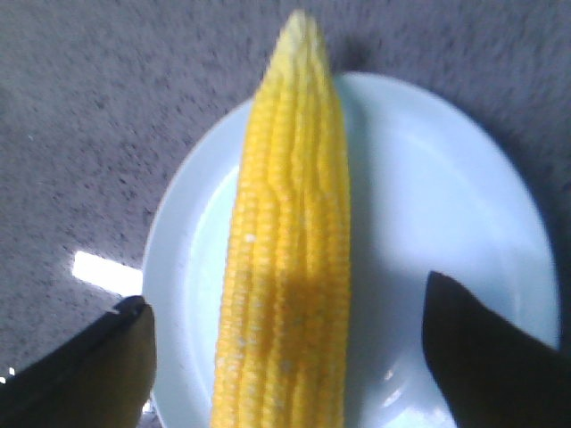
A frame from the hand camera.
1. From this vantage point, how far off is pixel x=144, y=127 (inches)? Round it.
I'd say 11in.
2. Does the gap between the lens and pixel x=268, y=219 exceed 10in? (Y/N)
N.
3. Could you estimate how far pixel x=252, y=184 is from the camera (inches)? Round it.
Looks like 6in.
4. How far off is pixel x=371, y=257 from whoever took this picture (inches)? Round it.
7in.
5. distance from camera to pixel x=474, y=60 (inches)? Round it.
Its depth is about 7in.
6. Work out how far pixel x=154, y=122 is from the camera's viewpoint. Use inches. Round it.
I'd say 11in.
